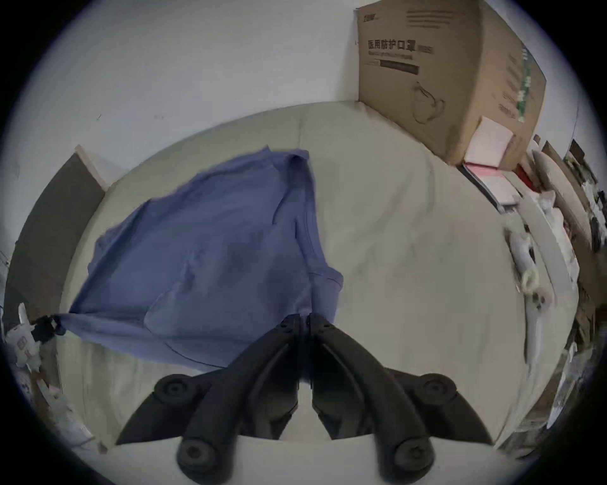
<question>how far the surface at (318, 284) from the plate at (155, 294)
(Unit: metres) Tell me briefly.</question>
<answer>I can't answer that: there isn't a plate in the photo.</answer>
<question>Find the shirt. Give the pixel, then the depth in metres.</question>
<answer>(210, 242), 0.232m</answer>
